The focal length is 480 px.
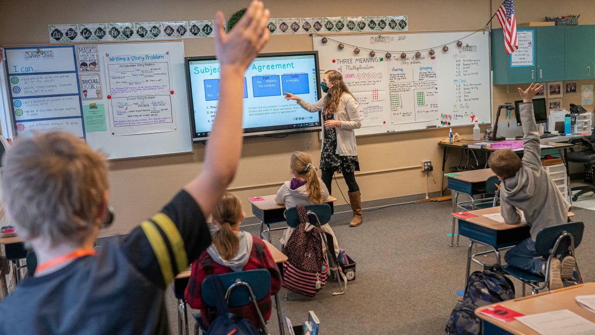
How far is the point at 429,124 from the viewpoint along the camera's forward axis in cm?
629

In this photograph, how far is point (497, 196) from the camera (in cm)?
423

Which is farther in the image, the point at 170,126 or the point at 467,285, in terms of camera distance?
the point at 170,126

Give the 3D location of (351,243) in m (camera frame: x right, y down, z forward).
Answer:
(0.54, 0.76, 4.81)

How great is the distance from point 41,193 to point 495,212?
3110mm

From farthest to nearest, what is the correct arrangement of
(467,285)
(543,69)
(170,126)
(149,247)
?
(543,69) > (170,126) > (467,285) > (149,247)

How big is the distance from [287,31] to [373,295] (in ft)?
10.9

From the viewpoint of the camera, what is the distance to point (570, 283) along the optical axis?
8.93 ft

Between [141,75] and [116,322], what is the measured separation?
4.85m

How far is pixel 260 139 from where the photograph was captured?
5.60 metres

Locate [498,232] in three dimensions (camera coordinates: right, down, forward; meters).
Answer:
(1.21, 0.39, 2.90)

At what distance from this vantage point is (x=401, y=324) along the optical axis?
3.04 meters

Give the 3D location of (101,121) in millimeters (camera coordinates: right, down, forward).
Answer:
(-2080, -484, 5109)

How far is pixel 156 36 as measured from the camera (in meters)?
5.19

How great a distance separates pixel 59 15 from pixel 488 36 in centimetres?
519

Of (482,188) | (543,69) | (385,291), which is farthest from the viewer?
(543,69)

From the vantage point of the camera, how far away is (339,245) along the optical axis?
4.77 metres

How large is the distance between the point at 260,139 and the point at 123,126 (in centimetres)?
150

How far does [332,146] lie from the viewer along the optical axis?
5344 millimetres

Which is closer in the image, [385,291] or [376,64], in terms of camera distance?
[385,291]

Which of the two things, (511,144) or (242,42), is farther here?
(511,144)

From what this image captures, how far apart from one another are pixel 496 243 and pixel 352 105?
2611 mm

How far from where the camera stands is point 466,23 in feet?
20.7
